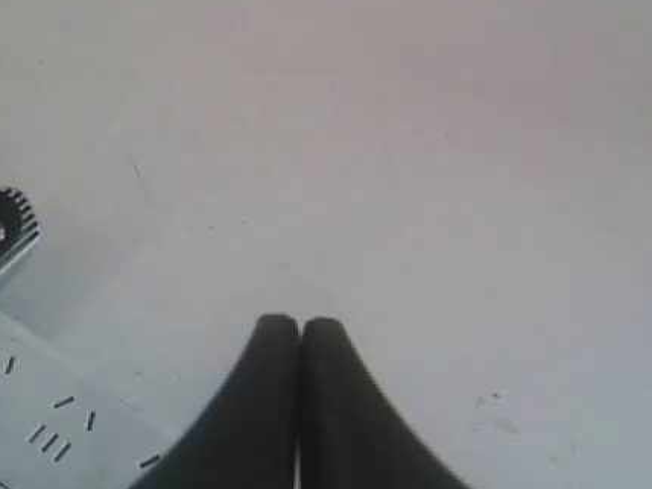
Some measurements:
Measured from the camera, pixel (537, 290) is fourteen inches away.
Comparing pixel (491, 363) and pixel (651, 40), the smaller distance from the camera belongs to pixel (491, 363).
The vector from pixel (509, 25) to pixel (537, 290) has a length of eight inches.
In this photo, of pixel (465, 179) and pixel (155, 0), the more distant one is pixel (155, 0).
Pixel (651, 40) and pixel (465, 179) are seven inches apart.
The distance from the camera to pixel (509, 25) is eighteen inches.
